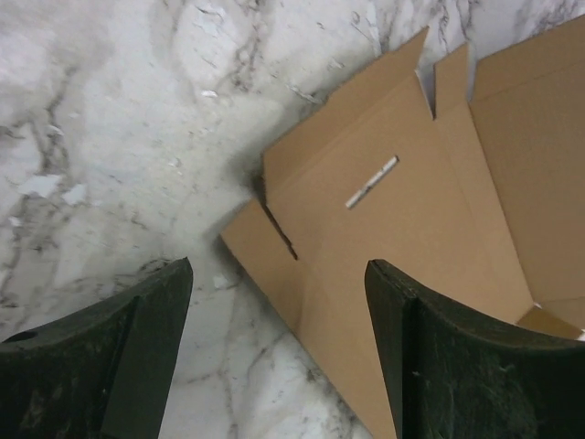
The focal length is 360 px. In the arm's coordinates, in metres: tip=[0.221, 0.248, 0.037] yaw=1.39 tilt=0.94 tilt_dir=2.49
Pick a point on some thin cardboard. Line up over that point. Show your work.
Thin cardboard: at (476, 212)
Where the gripper would land: (255, 258)
Error right in the image ≈ 0.182 m
Error up in the image ≈ 0.016 m
Image right, in the arm's axes = (cos(yaw), sin(yaw)) = (cos(1.39), sin(1.39)) = (0.180, 0.984)
Image up, in the arm's axes = (-sin(yaw), cos(yaw)) = (-0.984, 0.180)
Move = error right * image right + error up * image up = 0.182 * (0.180, 0.984) + 0.016 * (-0.984, 0.180) = (0.017, 0.182) m
New position = tip + move = (0.221, 0.248) + (0.017, 0.182) = (0.238, 0.430) m
Length of the move = sqrt(0.017^2 + 0.182^2) = 0.183 m
Lined up to begin with (within 0.02 m)? 0.183 >= 0.02, so no
